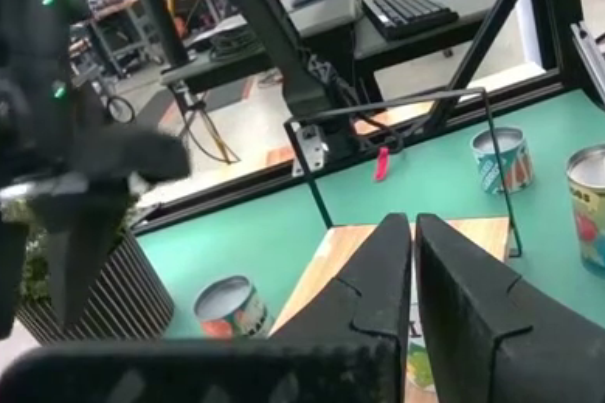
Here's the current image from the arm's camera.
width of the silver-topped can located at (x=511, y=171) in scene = 55 mm
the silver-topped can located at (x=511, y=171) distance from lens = 576 mm
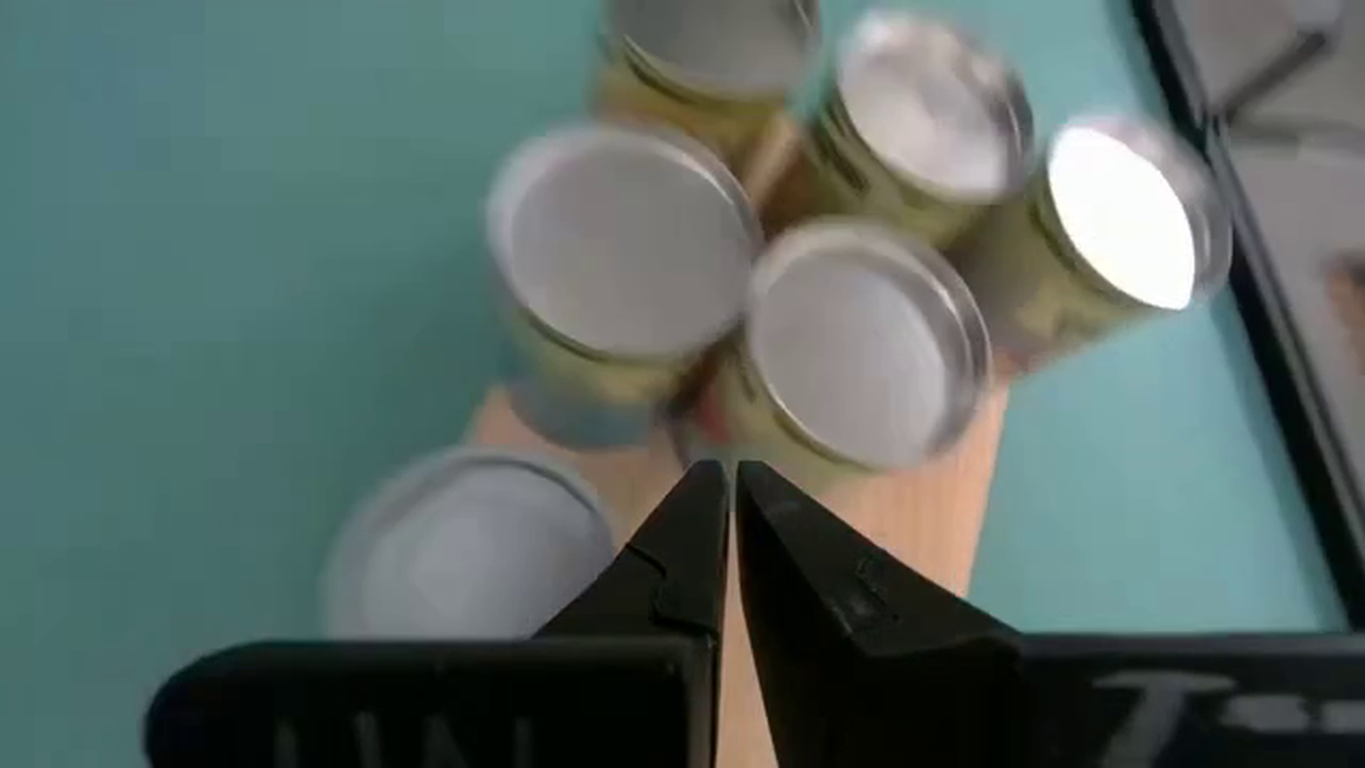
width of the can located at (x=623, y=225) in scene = 60 mm
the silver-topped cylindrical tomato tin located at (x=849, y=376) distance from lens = 169 mm
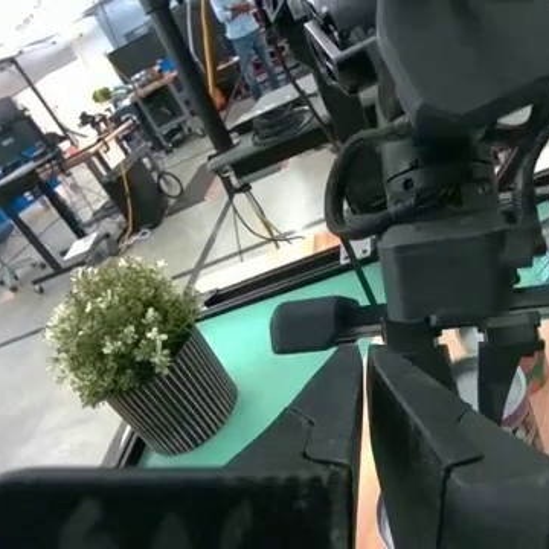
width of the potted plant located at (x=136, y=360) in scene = 156 mm
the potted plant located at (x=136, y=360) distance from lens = 513 mm
